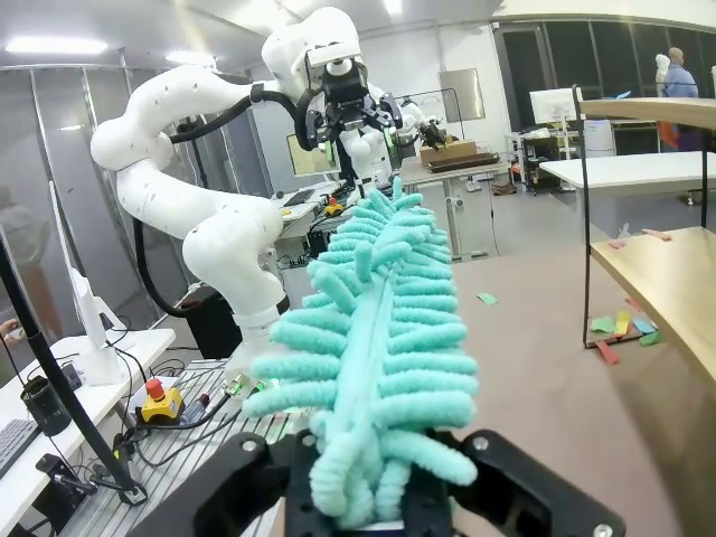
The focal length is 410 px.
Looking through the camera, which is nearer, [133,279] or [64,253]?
[64,253]

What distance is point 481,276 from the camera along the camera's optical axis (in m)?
0.822

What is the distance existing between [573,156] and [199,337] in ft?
16.272

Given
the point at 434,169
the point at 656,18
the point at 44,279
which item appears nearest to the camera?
the point at 434,169

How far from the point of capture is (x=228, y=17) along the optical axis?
3.181 metres

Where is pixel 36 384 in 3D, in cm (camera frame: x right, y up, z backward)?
(-72.6, -23.7, -67.6)

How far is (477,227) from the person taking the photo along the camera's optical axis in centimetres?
398.0

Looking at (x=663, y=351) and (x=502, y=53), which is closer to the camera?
(x=663, y=351)

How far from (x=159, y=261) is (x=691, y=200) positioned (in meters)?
5.165

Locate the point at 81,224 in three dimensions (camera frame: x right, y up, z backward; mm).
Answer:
(-2285, 451, -2741)

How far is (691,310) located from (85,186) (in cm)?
370.3

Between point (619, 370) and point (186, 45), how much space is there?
4.584 metres

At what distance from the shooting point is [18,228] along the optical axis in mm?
2087

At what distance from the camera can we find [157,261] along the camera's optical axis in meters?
3.628

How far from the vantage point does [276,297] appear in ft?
2.532

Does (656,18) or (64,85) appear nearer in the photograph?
(64,85)

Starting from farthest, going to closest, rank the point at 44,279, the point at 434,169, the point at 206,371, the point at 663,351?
the point at 44,279
the point at 434,169
the point at 206,371
the point at 663,351

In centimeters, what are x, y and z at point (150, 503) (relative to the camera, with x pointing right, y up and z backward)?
(-37.8, -40.8, -58.2)

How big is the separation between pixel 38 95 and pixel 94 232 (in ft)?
4.183

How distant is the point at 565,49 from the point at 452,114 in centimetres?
262.0

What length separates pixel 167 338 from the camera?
97.6 centimetres

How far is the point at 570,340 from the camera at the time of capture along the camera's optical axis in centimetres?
54.8

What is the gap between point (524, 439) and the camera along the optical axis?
1.334 feet
